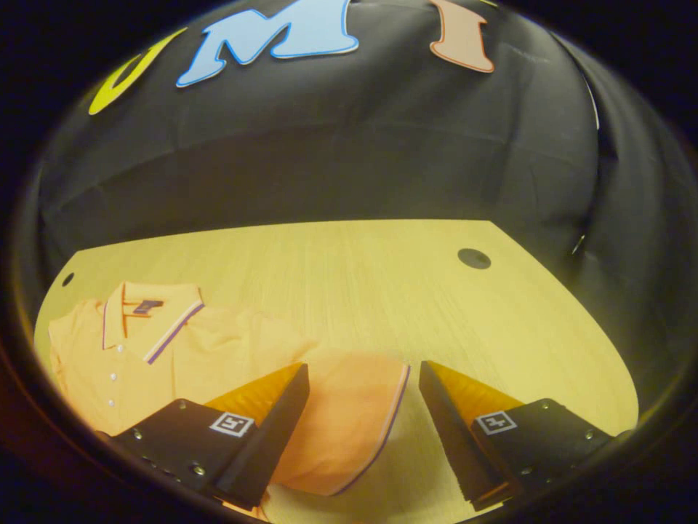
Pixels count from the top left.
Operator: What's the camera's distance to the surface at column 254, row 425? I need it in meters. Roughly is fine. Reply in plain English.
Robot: The camera is separated from the surface at column 254, row 425 by 0.06 m.
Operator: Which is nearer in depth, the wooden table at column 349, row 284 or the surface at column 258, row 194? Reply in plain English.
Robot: Depth-wise, of the wooden table at column 349, row 284 and the surface at column 258, row 194, the nearer is the wooden table at column 349, row 284.
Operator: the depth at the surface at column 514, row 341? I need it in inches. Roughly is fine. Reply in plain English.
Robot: The camera is separated from the surface at column 514, row 341 by 7 in.
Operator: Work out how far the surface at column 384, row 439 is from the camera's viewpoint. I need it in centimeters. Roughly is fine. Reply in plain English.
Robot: In camera coordinates, the surface at column 384, row 439 has a depth of 11 cm.
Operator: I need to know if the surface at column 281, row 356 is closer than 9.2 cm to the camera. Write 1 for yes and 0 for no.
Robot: 0
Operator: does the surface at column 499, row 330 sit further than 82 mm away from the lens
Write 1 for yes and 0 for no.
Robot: 1
